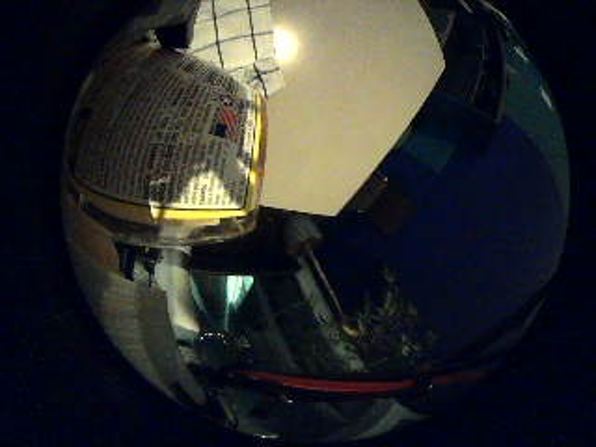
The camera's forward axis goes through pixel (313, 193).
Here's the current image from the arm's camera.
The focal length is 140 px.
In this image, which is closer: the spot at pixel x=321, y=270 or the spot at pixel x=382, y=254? The spot at pixel x=321, y=270.
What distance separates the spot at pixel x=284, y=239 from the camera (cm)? Approximately 152.8 centimetres.
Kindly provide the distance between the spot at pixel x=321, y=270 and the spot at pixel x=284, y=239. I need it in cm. Approximately 56.7 centimetres.
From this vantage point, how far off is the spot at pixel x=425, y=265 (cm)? Approximately 103.1 centimetres.
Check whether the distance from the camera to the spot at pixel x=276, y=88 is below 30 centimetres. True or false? True.
